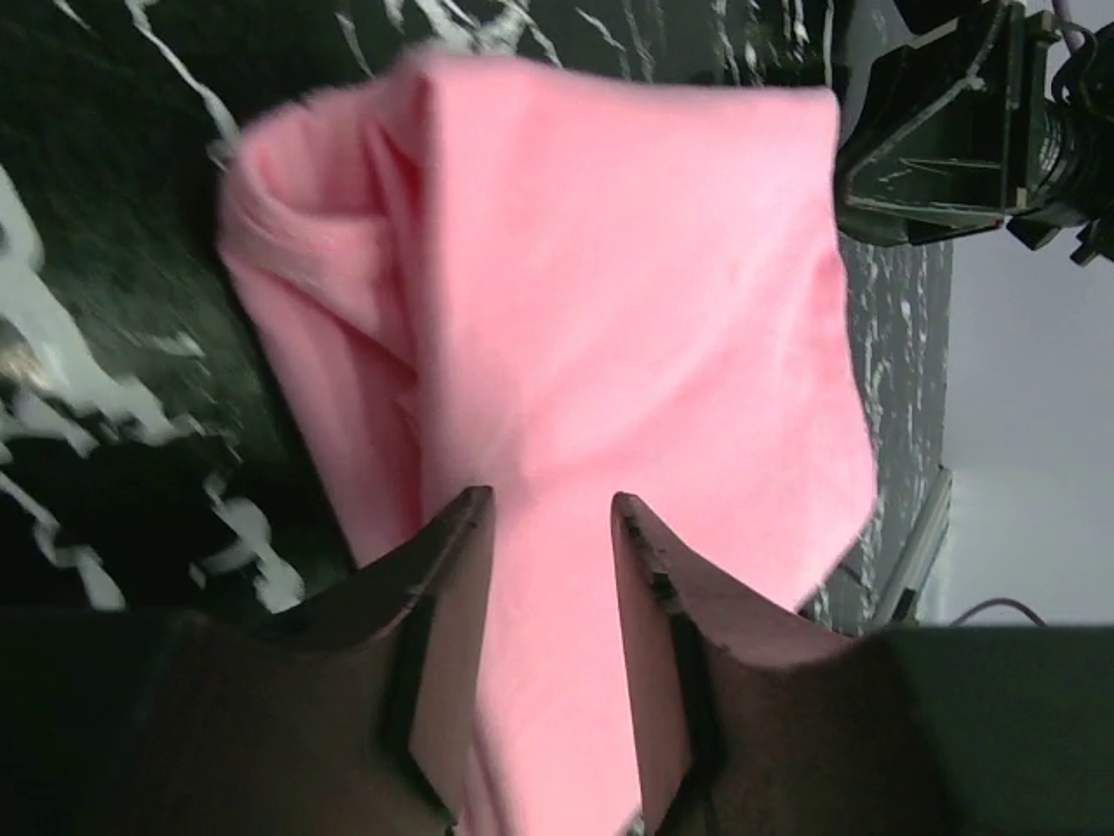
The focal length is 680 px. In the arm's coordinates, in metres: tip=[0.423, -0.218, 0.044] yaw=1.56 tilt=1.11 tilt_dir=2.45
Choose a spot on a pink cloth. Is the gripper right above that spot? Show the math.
Pink cloth: pixel (540, 283)
Where the gripper would land: (497, 501)
Gap right in the image ≈ 0.014 m
Gap up in the image ≈ 0.052 m
Image right, in the arm's axes = (cos(yaw), sin(yaw)) = (cos(1.56), sin(1.56)) = (0.011, 1.000)
Image up, in the arm's axes = (-sin(yaw), cos(yaw)) = (-1.000, 0.011)
Move = gap right × image right + gap up × image up = 0.014 × (0.011, 1.000) + 0.052 × (-1.000, 0.011) = (-0.052, 0.015) m
Target = tip + move = (0.423, -0.218) + (-0.052, 0.015) = (0.371, -0.203) m
Distance to move = √((-0.052)² + 0.015²) = 0.054 m
Lined up (within 0.02 m)? 0.054 ≥ 0.02, so no
